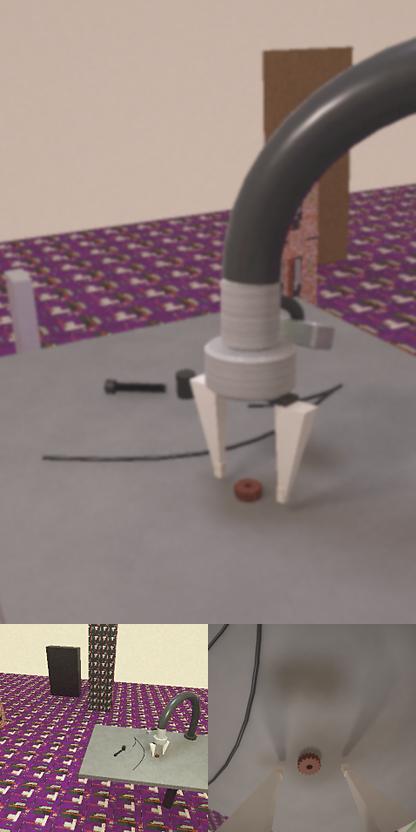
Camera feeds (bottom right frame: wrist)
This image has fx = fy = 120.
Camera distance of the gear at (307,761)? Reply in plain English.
In camera coordinates, the gear at (307,761) has a depth of 128 mm.
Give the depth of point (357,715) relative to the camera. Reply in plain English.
Looking through the camera, point (357,715) is about 126 mm away.
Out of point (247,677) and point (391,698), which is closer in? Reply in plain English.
When point (247,677) and point (391,698) are compared by distance to the camera, the closer is point (247,677).
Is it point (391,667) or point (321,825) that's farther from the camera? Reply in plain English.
Depth comparison of point (391,667) and point (321,825): the farther is point (321,825).
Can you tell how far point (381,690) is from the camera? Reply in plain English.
The range from the camera to point (381,690) is 118 mm.
